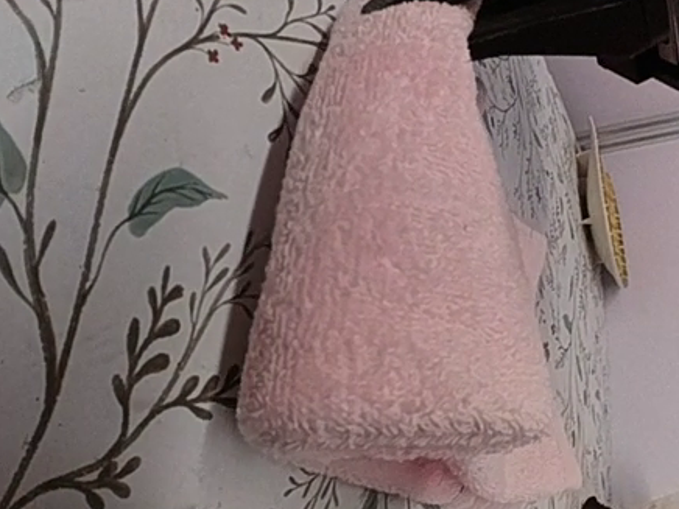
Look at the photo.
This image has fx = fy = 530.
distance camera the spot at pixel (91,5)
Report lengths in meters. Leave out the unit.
0.097
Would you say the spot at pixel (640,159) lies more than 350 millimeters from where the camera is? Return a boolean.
True
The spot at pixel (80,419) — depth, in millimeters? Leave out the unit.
83
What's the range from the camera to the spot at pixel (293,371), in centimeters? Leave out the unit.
9.0
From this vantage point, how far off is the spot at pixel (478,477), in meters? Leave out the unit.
0.153
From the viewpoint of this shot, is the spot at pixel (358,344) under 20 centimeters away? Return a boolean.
True
